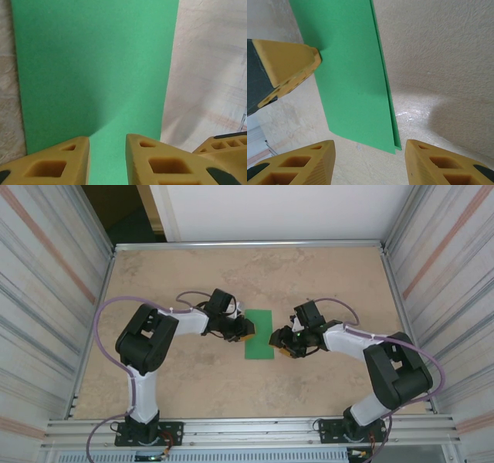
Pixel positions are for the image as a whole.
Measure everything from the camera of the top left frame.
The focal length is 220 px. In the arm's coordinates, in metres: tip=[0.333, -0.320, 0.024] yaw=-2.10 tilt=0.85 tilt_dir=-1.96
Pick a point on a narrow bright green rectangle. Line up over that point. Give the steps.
Narrow bright green rectangle: pixel (95, 33)
Going straight down, the gripper lands at: (94, 137)
Error right in the picture ~ 0.000 m
Error up in the picture ~ 0.048 m
Picture right, in the arm's axes = (cos(yaw), sin(yaw)) = (cos(-2.10), sin(-2.10)) = (-0.505, -0.863)
Picture up, in the arm's axes = (-sin(yaw), cos(yaw)) = (0.863, -0.505)
Move = error right * picture right + error up * picture up = 0.000 * (-0.505, -0.863) + 0.048 * (0.863, -0.505) = (0.041, -0.024) m
Goal = tip + move = (0.333, -0.320) + (0.041, -0.024) = (0.374, -0.344) m
Length of the move = sqrt(0.041**2 + (-0.024)**2) = 0.048 m
Lined up already (within 0.02 m)? 0.048 >= 0.02, so no
